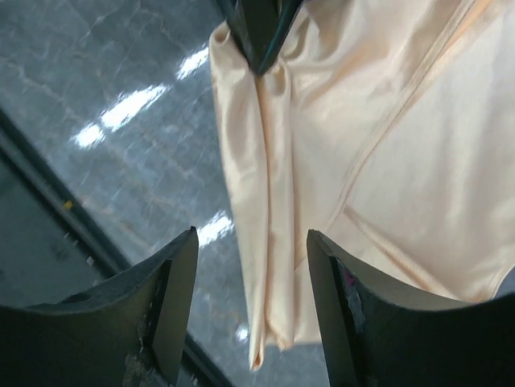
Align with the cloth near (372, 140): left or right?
right
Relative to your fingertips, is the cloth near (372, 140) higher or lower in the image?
higher
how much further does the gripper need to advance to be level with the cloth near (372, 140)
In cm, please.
8.7
